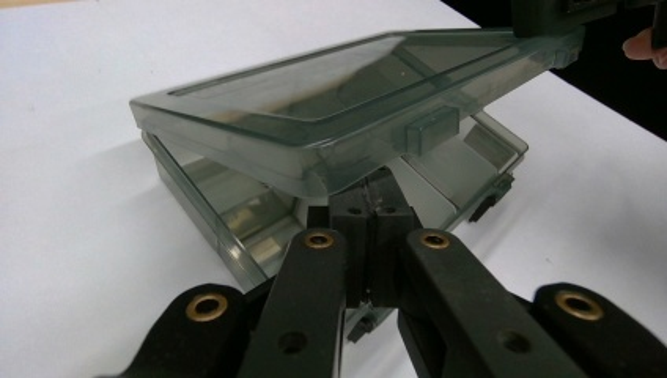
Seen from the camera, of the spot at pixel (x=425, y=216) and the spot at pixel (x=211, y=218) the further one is the spot at pixel (x=425, y=216).
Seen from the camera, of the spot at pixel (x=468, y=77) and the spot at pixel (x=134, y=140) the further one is the spot at pixel (x=134, y=140).
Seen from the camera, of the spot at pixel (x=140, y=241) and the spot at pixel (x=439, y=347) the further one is the spot at pixel (x=140, y=241).
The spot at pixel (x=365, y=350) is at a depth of 0.162 m.
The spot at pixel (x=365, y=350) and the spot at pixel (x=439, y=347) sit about 0.104 m from each other.
